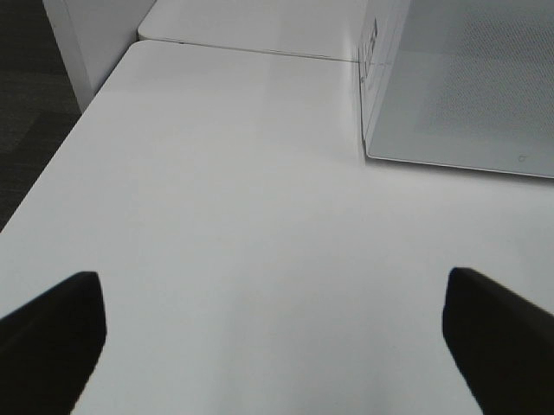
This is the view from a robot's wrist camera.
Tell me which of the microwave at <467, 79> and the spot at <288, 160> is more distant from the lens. The more distant is the spot at <288, 160>.
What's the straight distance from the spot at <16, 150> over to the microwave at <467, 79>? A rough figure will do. Roughly 162 cm.
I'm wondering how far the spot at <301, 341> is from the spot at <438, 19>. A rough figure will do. Roughly 27 cm.
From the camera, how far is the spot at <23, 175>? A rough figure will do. 147 cm from the camera.
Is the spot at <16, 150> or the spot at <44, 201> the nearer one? Pretty sure it's the spot at <44, 201>.
